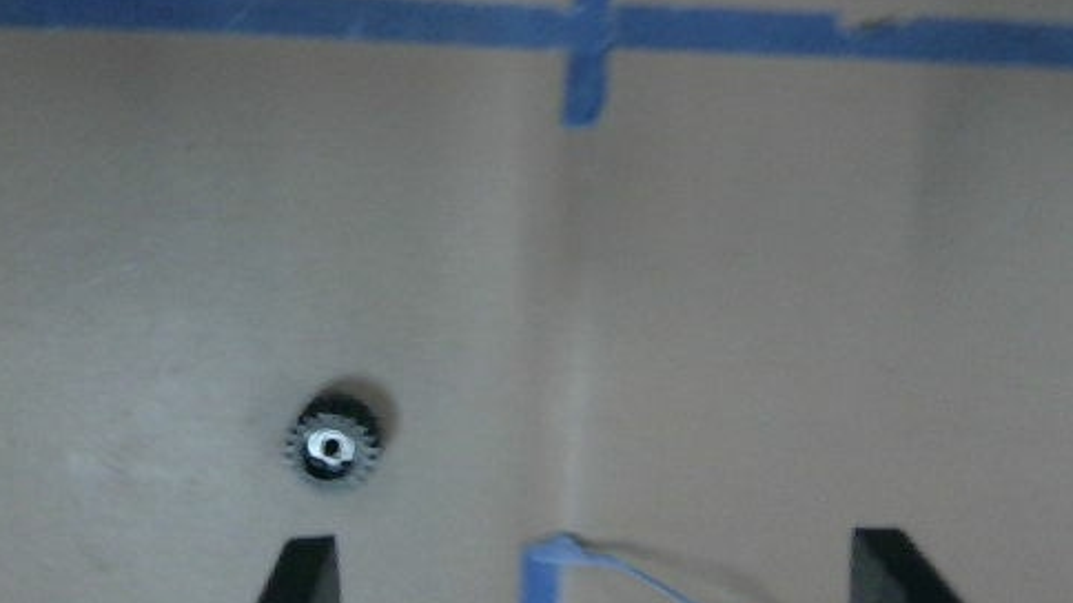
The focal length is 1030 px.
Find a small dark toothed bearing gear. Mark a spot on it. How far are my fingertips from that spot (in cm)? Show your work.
Where the fingertips would meet: pixel (590, 570), depth: about 16.0 cm
Small dark toothed bearing gear: pixel (335, 437), depth: about 24.7 cm
Ahead = object depth - fingertip depth = 24.7 - 16.0 = 8.7 cm
Right of the fingertips: about -5.5 cm
Down from the fingertips: about -0.1 cm
Straight-line distance = sqrt(ahead^2 + right^2 + down^2) = sqrt(8.7^2 + (-5.5)^2 + (-0.1)^2) = 10.3 cm
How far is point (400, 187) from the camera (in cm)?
23.7
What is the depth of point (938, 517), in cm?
25.5
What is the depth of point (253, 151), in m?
0.235
